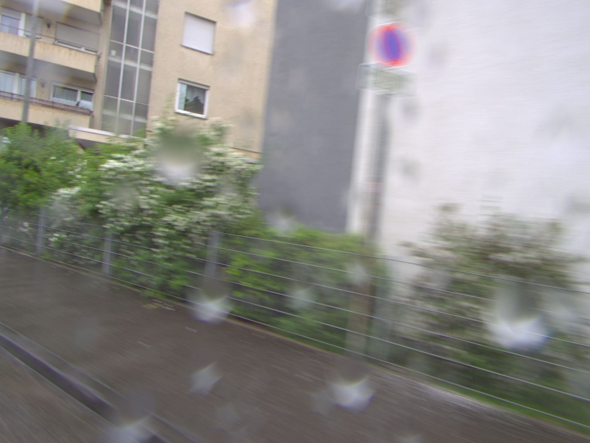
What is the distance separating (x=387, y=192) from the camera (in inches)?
228

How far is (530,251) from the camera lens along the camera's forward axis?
3401mm

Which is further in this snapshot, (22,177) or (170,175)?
(22,177)

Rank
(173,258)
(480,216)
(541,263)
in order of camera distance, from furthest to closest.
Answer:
(173,258), (480,216), (541,263)

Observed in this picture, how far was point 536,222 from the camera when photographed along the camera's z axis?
15.2ft

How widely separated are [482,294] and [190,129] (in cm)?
1501

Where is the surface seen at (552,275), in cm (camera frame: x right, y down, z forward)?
(243, 48, 328)

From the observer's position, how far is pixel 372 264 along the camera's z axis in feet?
12.7

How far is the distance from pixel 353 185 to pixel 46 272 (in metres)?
5.82

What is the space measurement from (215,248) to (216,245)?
4cm

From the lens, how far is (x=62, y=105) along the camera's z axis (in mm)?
19050

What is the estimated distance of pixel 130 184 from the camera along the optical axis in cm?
591

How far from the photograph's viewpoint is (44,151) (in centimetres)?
955

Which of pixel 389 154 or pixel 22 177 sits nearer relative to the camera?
pixel 389 154

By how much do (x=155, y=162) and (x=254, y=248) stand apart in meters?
2.23

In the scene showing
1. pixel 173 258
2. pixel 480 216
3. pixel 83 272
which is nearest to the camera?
pixel 480 216

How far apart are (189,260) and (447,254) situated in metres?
3.65

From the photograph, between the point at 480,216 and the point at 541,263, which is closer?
the point at 541,263

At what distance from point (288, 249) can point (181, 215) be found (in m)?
1.72

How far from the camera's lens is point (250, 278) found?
4.75 metres

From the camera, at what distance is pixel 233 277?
4.84 meters

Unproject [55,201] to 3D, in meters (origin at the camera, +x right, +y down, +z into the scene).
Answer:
(-4.74, -0.38, 7.53)

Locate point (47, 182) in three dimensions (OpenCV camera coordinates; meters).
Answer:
(-5.58, -0.85, 8.62)
